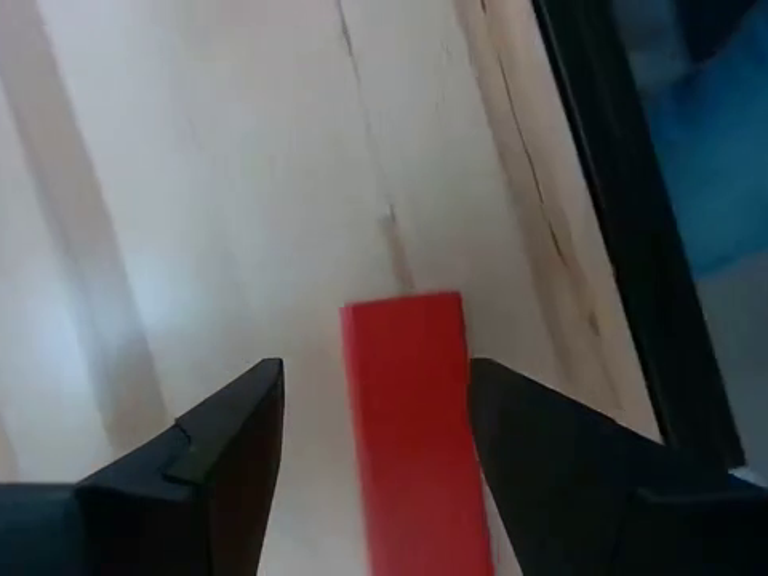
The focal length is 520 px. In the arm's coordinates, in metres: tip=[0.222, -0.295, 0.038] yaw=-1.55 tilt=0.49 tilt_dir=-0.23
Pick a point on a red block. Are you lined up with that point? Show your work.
Red block: pixel (412, 432)
Spot straight below the gripper: (358, 380)
Offset right in the image ≈ 0.013 m
Offset up in the image ≈ -0.012 m
Image right, in the arm's axes = (cos(yaw), sin(yaw)) = (cos(-1.55), sin(-1.55)) = (0.021, -1.000)
Image up, in the arm's axes = (-sin(yaw), cos(yaw)) = (1.000, 0.021)
Move = offset right * image right + offset up * image up = 0.013 * (0.021, -1.000) + (-0.012) * (1.000, 0.021) = (-0.012, -0.013) m
Target = tip + move = (0.222, -0.295) + (-0.012, -0.013) = (0.210, -0.308) m
Length of the move = sqrt((-0.012)^2 + (-0.013)^2) = 0.018 m
Lined up (within 0.02 m)? 0.018 < 0.02, so yes
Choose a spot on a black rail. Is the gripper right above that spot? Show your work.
Black rail: pixel (623, 240)
Spot straight below the gripper: (358, 380)
Offset right in the image ≈ 0.077 m
Offset up in the image ≈ 0.037 m
Image right, in the arm's axes = (cos(yaw), sin(yaw)) = (cos(-1.55), sin(-1.55)) = (0.021, -1.000)
Image up, in the arm's axes = (-sin(yaw), cos(yaw)) = (1.000, 0.021)
Move = offset right * image right + offset up * image up = 0.077 * (0.021, -1.000) + 0.037 * (1.000, 0.021) = (0.039, -0.076) m
Target = tip + move = (0.222, -0.295) + (0.039, -0.076) = (0.261, -0.371) m
Length of the move = sqrt(0.039^2 + (-0.076)^2) = 0.085 m
Lined up (within 0.02 m)? 0.085 >= 0.02, so no
